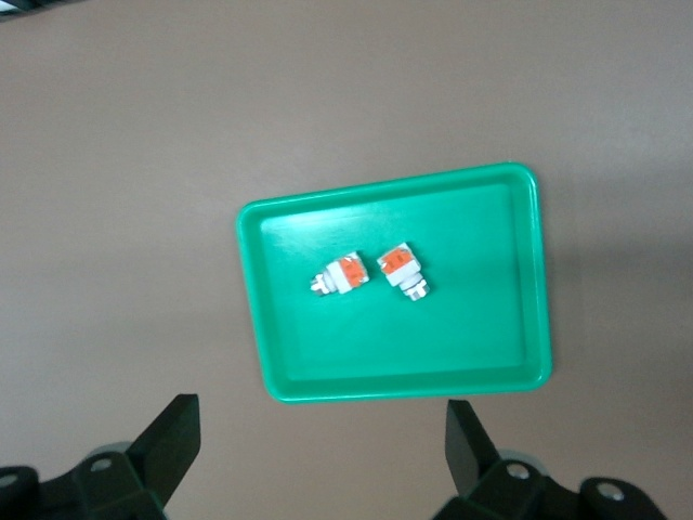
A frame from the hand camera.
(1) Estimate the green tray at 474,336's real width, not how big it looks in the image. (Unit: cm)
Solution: ~33.9 centimeters
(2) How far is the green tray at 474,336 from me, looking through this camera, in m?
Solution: ~0.493 meters
